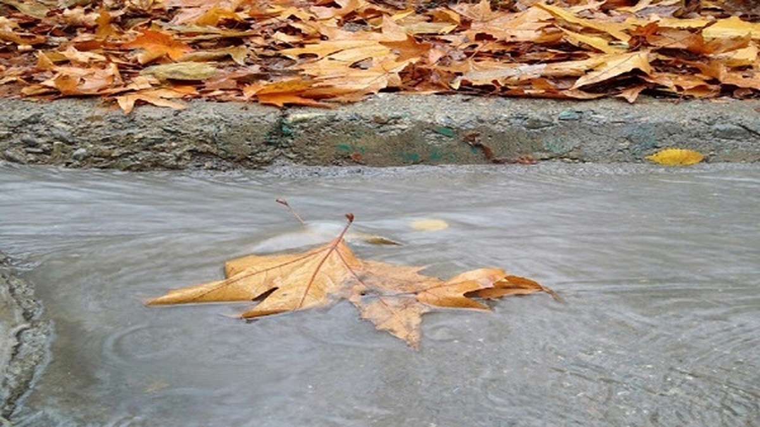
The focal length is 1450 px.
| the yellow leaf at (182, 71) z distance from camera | 1.4 metres |
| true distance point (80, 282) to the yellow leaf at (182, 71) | 0.4 metres |
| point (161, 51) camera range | 1.5 metres |
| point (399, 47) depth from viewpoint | 1.5 metres |
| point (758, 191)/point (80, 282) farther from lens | Point (758, 191) |
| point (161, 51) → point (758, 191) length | 0.6 metres |
